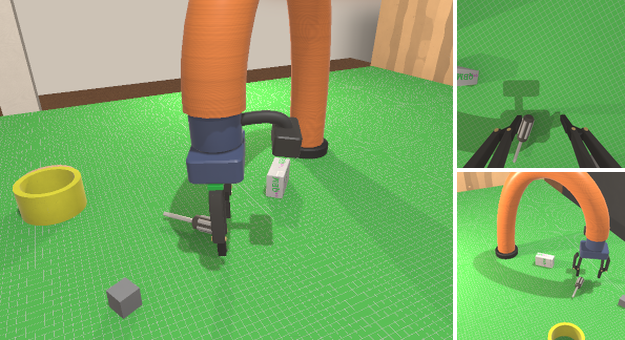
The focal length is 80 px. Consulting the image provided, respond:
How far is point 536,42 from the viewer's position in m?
0.140

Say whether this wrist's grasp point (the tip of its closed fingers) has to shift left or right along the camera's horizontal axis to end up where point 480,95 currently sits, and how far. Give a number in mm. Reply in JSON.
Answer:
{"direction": "left", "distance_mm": 120}

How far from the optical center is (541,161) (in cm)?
15.9

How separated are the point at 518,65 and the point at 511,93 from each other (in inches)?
2.24

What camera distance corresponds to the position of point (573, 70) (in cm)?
14.2

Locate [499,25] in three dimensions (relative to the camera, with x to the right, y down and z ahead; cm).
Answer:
(-7.5, -10.6, 14.0)

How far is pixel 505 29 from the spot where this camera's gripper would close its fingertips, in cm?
17.0

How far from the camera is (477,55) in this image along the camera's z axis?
0.478 ft

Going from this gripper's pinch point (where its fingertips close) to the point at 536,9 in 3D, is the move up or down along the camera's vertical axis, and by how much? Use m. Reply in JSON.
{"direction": "up", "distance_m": 0.189}

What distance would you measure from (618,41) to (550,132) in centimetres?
20.9

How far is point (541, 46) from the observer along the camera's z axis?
0.141 m

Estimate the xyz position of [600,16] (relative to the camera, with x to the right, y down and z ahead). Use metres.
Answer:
(0.103, -0.116, 0.133)

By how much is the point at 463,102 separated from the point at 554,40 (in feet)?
0.703

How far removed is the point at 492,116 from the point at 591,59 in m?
0.221

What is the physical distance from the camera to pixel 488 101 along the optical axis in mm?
152

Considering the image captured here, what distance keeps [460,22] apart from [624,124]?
14.28 inches

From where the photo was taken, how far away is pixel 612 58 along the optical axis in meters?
0.138

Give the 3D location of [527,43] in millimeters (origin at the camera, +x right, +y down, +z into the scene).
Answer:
(-24, -74, 141)

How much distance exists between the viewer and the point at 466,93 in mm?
153

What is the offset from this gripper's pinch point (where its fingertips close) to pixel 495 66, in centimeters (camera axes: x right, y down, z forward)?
(-8.6, -9.1, 1.5)

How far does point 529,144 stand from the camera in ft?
0.516

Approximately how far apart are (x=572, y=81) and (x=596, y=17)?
0.381ft
